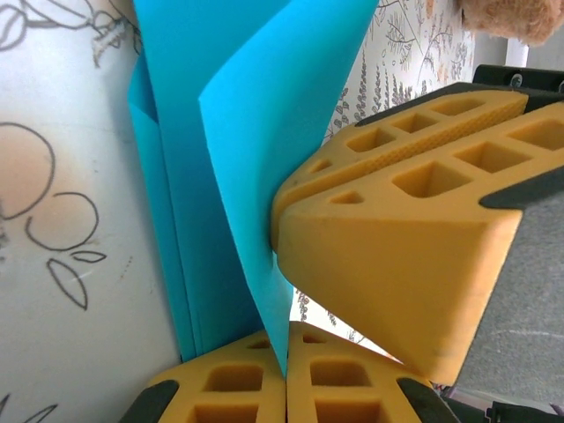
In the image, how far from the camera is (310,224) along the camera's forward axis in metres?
0.063

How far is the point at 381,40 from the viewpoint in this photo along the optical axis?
15.2cm

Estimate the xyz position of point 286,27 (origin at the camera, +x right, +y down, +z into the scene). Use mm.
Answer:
(1, -32, 60)

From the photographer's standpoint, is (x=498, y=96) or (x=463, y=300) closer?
(x=463, y=300)

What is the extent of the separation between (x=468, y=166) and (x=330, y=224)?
0.027 metres

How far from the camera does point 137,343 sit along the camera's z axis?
0.064 metres

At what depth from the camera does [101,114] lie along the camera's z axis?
53 millimetres

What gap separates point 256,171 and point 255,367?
1.57 inches

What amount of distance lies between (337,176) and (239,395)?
45 millimetres

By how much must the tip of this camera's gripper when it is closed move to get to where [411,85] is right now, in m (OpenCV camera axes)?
(0.078, -0.110, 0.113)

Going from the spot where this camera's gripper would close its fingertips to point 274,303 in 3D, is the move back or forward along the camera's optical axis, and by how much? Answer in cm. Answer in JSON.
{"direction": "back", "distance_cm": 2.0}

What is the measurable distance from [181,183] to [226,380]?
0.138ft

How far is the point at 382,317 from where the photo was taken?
62 mm

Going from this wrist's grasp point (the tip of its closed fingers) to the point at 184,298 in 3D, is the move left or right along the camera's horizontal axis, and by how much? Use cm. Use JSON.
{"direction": "left", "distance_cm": 2.1}

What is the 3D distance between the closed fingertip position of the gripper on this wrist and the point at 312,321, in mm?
37

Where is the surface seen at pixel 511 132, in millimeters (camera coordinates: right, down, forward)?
(45, -15, 67)

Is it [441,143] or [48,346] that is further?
[441,143]

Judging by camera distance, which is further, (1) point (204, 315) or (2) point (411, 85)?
(2) point (411, 85)

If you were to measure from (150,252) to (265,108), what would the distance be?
3.4 cm

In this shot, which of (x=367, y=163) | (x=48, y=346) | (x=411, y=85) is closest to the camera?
(x=48, y=346)

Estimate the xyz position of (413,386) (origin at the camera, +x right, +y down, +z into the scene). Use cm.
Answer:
(2.4, 3.1, 6.0)

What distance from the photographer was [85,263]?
54 mm

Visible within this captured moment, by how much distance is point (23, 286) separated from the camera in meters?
0.047

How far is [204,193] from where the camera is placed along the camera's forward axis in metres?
0.066

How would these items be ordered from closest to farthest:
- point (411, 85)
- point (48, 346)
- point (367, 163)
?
point (48, 346), point (367, 163), point (411, 85)

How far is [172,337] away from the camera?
71 mm

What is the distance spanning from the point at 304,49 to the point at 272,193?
0.095ft
